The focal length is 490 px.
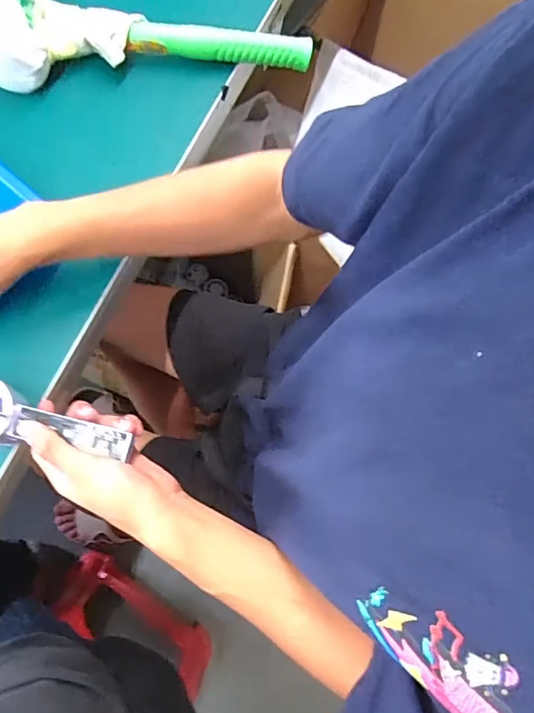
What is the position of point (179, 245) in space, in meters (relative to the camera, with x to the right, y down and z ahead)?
(-0.077, -0.094, 0.413)

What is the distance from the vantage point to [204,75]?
0.532 metres

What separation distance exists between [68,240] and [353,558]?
30.3cm

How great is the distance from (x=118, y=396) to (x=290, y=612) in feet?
2.661

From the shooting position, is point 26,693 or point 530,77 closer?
point 530,77

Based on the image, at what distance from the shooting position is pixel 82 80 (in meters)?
0.508

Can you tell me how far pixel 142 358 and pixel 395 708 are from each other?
0.553m

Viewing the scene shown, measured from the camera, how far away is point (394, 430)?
10.69 inches

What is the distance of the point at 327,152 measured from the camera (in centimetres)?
35.3

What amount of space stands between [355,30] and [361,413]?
50.02 inches

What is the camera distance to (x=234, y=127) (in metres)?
1.018

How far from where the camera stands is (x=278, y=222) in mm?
416

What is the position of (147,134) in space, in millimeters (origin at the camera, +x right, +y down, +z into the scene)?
(-145, -261, 569)

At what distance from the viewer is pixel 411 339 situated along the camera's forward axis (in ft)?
0.917

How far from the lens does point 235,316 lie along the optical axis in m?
0.652

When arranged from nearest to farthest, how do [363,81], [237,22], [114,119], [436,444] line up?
[436,444], [114,119], [237,22], [363,81]

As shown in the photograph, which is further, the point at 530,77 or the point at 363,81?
the point at 363,81

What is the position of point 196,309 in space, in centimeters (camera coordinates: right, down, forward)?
(-10.0, -6.3, 65.7)

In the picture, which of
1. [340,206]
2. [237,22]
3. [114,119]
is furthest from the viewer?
[237,22]

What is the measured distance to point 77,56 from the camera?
48.5 centimetres

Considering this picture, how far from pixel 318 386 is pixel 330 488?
8.7 cm

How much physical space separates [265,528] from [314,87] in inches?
35.92

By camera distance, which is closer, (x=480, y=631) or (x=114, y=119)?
(x=480, y=631)
